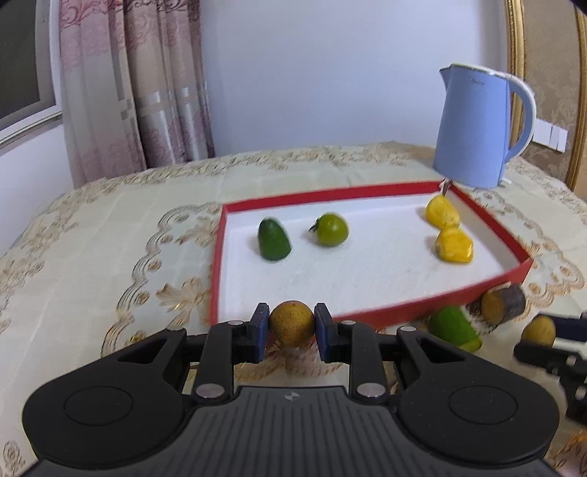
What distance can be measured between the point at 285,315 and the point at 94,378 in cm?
9.4

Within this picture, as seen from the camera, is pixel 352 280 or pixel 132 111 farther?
pixel 132 111

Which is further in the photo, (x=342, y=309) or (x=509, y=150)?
(x=509, y=150)

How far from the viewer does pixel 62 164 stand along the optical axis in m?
0.671

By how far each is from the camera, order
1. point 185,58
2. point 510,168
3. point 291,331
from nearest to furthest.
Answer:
1. point 291,331
2. point 510,168
3. point 185,58

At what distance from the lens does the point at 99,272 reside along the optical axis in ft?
0.919

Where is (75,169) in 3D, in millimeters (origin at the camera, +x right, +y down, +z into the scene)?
(-729, -253, 690)

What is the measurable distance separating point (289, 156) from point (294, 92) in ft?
2.324

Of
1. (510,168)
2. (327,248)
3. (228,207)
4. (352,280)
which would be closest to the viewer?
(352,280)

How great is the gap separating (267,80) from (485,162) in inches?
38.79

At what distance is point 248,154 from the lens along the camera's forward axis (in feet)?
1.895

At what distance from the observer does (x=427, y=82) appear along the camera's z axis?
93.0 cm

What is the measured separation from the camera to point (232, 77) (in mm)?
1070

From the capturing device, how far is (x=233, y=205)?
327mm

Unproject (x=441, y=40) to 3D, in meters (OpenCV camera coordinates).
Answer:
(0.592, -0.805, 0.734)

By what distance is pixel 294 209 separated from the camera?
0.341 meters

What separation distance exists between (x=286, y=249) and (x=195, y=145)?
0.945 m

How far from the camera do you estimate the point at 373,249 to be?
0.290 metres

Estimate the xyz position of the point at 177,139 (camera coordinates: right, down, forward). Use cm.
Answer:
(-42.1, -38.5, 90.3)

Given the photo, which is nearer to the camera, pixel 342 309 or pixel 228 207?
pixel 342 309

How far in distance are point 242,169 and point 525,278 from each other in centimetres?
48.8

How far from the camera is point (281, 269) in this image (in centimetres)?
27.1

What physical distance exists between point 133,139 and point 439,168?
86.3cm
